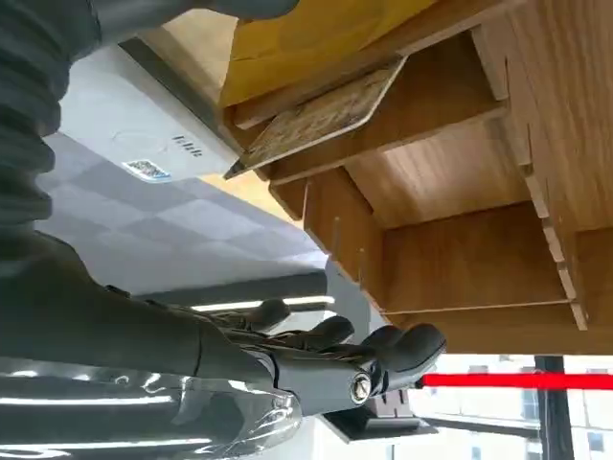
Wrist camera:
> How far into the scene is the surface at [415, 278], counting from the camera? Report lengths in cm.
22.5cm
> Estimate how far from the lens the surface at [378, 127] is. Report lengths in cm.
14.9cm
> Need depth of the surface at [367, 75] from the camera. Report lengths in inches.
5.1in
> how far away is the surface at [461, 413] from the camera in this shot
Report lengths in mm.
3434mm
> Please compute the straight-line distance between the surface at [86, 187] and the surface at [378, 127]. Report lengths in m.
2.436m
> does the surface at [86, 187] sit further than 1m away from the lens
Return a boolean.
true
